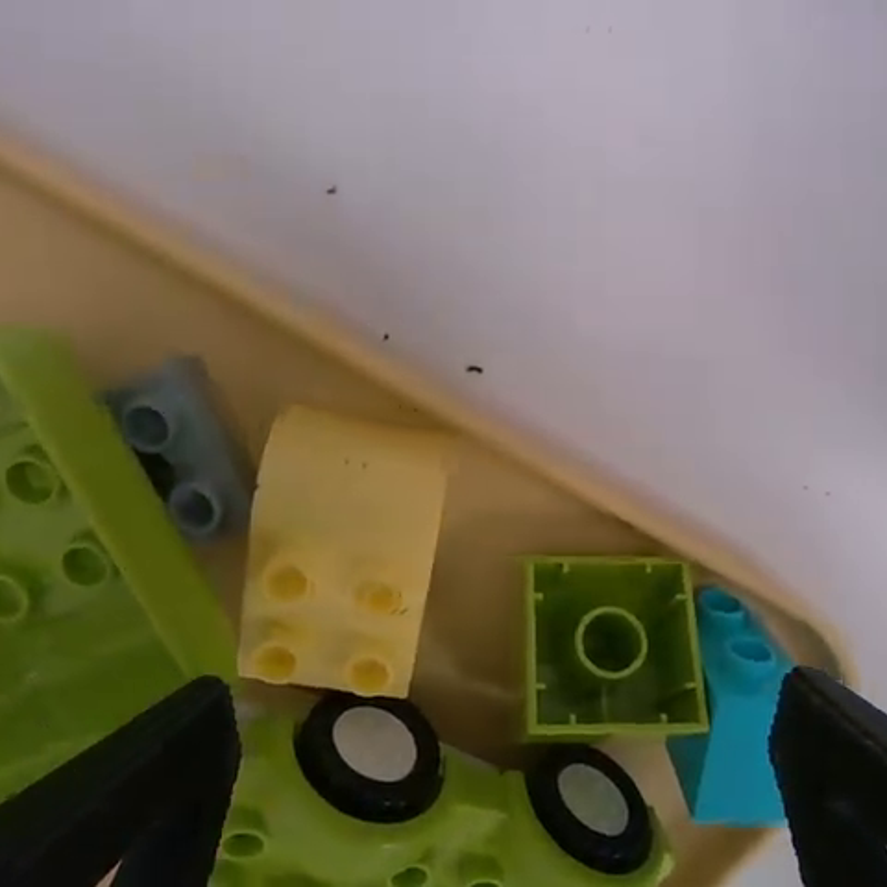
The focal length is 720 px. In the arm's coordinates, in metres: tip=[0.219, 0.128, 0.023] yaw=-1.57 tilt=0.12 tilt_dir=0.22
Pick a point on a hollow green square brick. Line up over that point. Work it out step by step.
Hollow green square brick: at (612, 649)
Where the gripper would land: (513, 533)
Offset right in the picture ≈ 0.019 m
Offset up in the picture ≈ -0.018 m
Picture right, in the arm's axes = (cos(yaw), sin(yaw)) = (cos(-1.57), sin(-1.57)) = (0.001, -1.000)
Picture up, in the arm's axes = (-sin(yaw), cos(yaw)) = (1.000, 0.001)
Move = offset right · picture right + offset up · picture up = 0.019 · (0.001, -1.000) + (-0.018) · (1.000, 0.001) = (-0.018, -0.019) m
New position = tip + move = (0.219, 0.128) + (-0.018, -0.019) = (0.201, 0.109) m
Length of the move = √((-0.018)² + (-0.019)²) = 0.026 m
Lined up already (within 0.02 m)? 0.026 ≥ 0.02, so no
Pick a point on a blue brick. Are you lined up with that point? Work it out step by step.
Blue brick: at (743, 712)
Where the gripper would land: (513, 533)
Offset right in the picture ≈ 0.041 m
Offset up in the picture ≈ -0.021 m
Picture right, in the arm's axes = (cos(yaw), sin(yaw)) = (cos(-1.57), sin(-1.57)) = (0.001, -1.000)
Picture up, in the arm's axes = (-sin(yaw), cos(yaw)) = (1.000, 0.001)
Move = offset right · picture right + offset up · picture up = 0.041 · (0.001, -1.000) + (-0.021) · (1.000, 0.001) = (-0.021, -0.041) m
New position = tip + move = (0.219, 0.128) + (-0.021, -0.041) = (0.198, 0.087) m
Length of the move = √((-0.021)² + (-0.041)²) = 0.046 m
Lined up (within 0.02 m)? 0.046 ≥ 0.02, so no
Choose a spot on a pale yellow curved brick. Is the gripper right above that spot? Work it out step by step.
Pale yellow curved brick: at (344, 547)
Where the gripper would land: (513, 533)
Offset right in the picture ≈ -0.028 m
Offset up in the picture ≈ 0.008 m
Picture right, in the arm's axes = (cos(yaw), sin(yaw)) = (cos(-1.57), sin(-1.57)) = (0.001, -1.000)
Picture up, in the arm's axes = (-sin(yaw), cos(yaw)) = (1.000, 0.001)
Move = offset right · picture right + offset up · picture up = -0.028 · (0.001, -1.000) + 0.008 · (1.000, 0.001) = (0.008, 0.028) m
New position = tip + move = (0.219, 0.128) + (0.008, 0.028) = (0.227, 0.156) m
Length of the move = √(0.008² + 0.028²) = 0.029 m
Lined up (within 0.02 m)? 0.029 ≥ 0.02, so no
